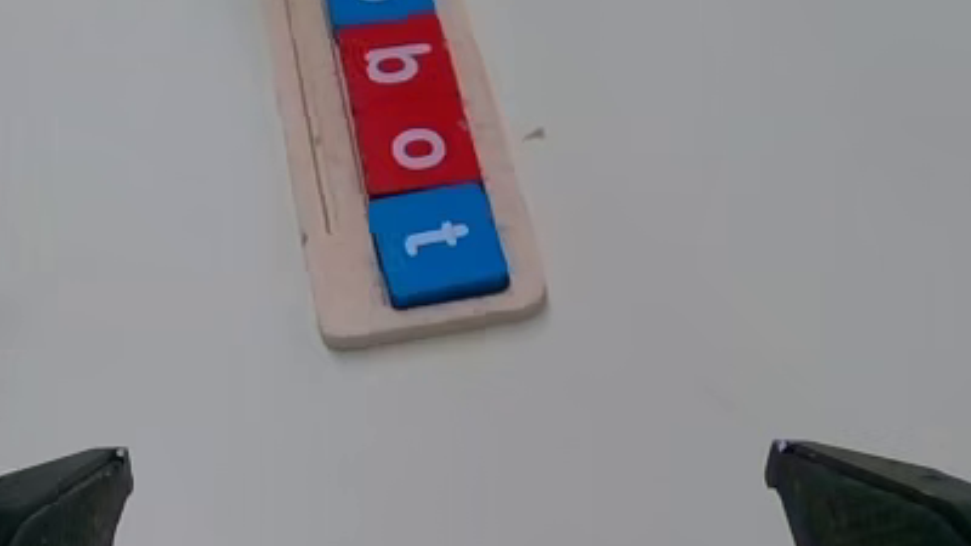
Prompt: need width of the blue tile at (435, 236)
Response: ~3.0 cm

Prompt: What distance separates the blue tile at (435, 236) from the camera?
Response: ~24.5 cm

